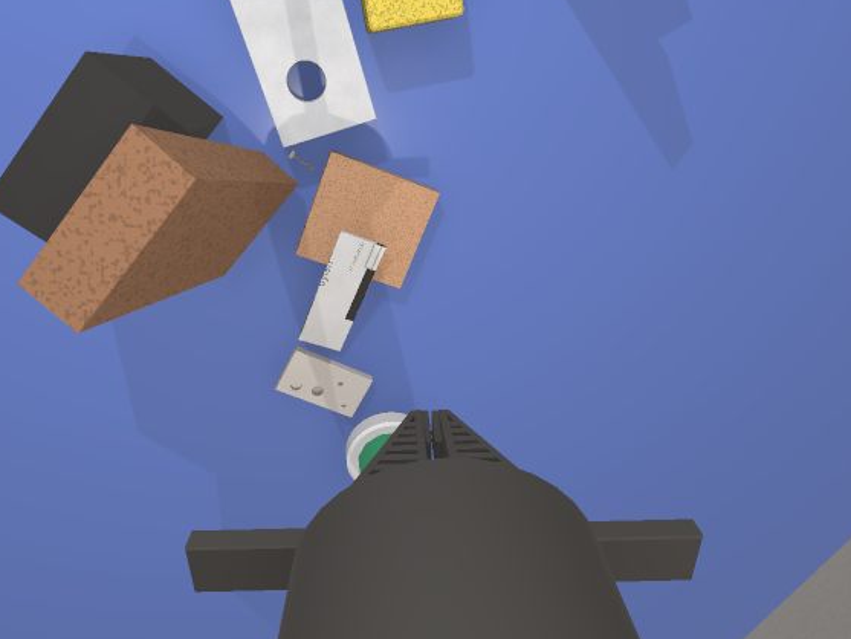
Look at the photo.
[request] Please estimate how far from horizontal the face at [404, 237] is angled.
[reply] 0°
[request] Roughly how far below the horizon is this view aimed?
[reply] 63°
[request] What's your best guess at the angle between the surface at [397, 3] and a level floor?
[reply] 0°
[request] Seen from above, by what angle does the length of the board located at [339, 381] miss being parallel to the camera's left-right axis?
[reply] 30°
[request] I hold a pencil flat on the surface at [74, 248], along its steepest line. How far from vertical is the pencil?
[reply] 73°
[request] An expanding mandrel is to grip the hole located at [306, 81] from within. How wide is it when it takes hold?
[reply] 30 millimetres
